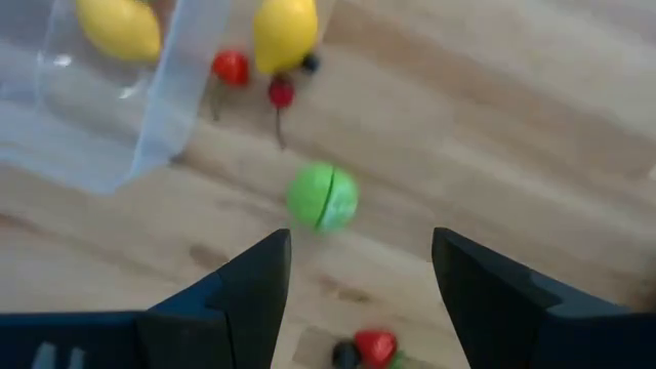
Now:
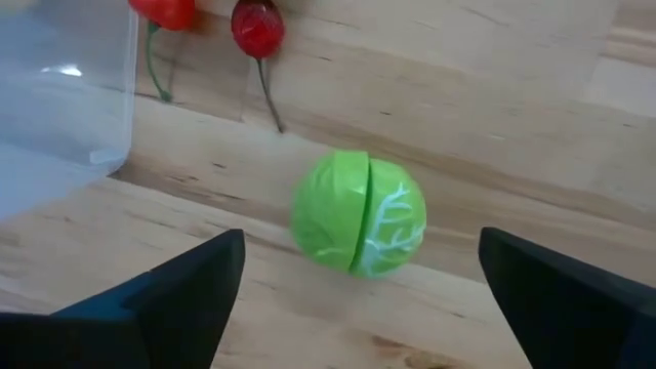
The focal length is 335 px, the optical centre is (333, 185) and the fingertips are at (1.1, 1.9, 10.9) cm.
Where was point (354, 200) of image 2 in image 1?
[323, 187]
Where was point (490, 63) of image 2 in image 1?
[393, 125]
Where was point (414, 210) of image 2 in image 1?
[352, 195]
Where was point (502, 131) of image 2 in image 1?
[396, 160]
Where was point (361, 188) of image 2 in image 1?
[327, 183]
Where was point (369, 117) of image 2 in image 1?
[331, 145]
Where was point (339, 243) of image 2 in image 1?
[312, 209]
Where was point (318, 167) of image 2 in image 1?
[305, 171]
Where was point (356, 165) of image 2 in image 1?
[326, 173]
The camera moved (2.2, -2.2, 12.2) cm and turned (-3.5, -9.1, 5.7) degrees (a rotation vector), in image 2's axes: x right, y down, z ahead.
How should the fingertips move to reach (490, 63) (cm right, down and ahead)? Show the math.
Same point in image 1: (393, 125)
Lens distortion: small
With the camera's turn undone = (393, 125) rotated by (3.5, 9.1, -5.7) degrees = (443, 92)
Disparity in x = 443 − 490 = -47 px
Pixels from centre = 443 − 333 = 110 px
Depth = (focal length × move right − pixels from centre × move ahead) / disparity = (335 × 2.2 − 110 × 12.2) / (-47) = (737 − 1342) / (-47) = -605 / (-47) = 12.9 cm
Right of the camera = (x − centre x) × depth / focal length = (490 − 333) × 12.9 / 335 = 6.0 cm
Down from the camera = (y − centre y) × depth / focal length = (63 − 185) × 12.9 / 335 = -4.7 cm
Offset = (right, down, depth) − fingertips = (6.0, -4.7, 12.9) − (1.1, 1.9, 10.9) = (4.9, -6.6, 2.0) cm
Between the fingers? no
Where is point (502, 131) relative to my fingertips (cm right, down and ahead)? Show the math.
Same point in image 1: (396, 160)
Lens distortion: small
With the camera's turn undone = (396, 160) rotated by (3.5, 9.1, -5.7) degrees = (450, 129)
Disparity in x = 450 − 502 = -52 px
Pixels from centre = 450 − 333 = 117 px
Depth = (focal length × move right − pixels from centre × move ahead) / disparity = (335 × 2.2 − 117 × 12.2) / (-52) = (737 − 1427.4) / (-52) = -690.4 / (-52) = 13.3 cm
Right of the camera = (x − centre x) × depth / focal length = (502 − 333) × 13.3 / 335 = 6.7 cm
Down from the camera = (y − centre y) × depth / focal length = (131 − 185) × 13.3 / 335 = -2.1 cm
Offset = (right, down, depth) − fingertips = (6.7, -2.1, 13.3) − (1.1, 1.9, 10.9) = (5.6, -4.0, 2.4) cm
Between the fingers? no
